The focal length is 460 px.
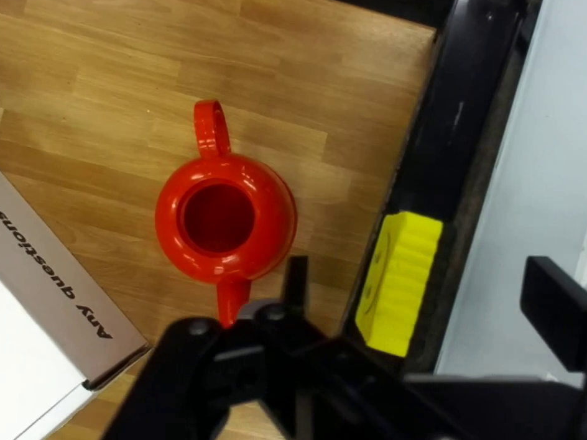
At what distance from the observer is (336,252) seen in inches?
16.44

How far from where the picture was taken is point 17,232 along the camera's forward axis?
0.37 metres

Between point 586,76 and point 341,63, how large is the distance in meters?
0.25

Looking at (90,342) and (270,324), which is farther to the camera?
(90,342)

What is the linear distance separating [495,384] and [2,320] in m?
0.32

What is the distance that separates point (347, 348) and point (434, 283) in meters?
0.12

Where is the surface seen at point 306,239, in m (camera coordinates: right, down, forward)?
(0.013, 0.018, 0.419)

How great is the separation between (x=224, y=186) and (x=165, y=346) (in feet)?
0.83

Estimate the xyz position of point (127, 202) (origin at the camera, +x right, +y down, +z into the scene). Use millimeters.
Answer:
(-148, -16, 425)

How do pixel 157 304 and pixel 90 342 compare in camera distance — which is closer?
pixel 90 342

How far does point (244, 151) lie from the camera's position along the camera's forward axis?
42.4cm

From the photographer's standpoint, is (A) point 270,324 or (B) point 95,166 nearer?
(A) point 270,324

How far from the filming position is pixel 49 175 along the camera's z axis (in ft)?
1.41

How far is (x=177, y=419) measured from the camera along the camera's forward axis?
0.09 m

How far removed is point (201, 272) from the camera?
34.1 cm

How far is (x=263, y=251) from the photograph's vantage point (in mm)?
340

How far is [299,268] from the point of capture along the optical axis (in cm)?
14.7

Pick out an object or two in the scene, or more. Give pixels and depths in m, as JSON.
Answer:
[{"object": "red watering can", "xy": [275, 225], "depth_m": 0.339}]
